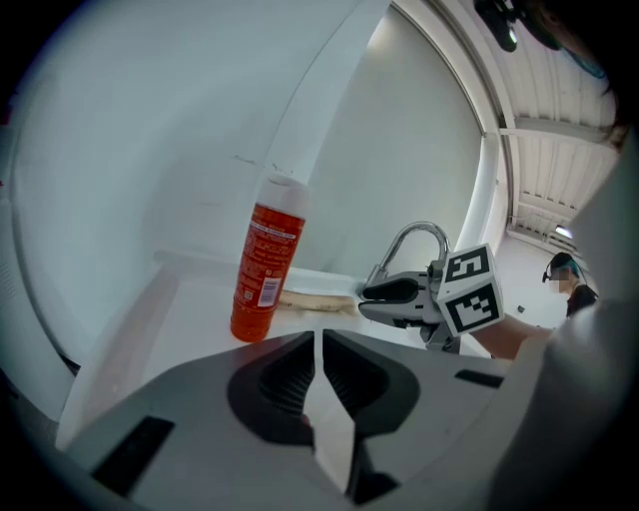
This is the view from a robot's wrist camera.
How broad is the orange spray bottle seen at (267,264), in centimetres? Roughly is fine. 5 centimetres
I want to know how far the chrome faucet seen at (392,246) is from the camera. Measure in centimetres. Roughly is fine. 38 centimetres
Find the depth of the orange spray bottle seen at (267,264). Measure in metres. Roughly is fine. 0.15 metres
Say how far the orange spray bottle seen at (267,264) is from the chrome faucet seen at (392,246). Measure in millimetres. 343 millimetres
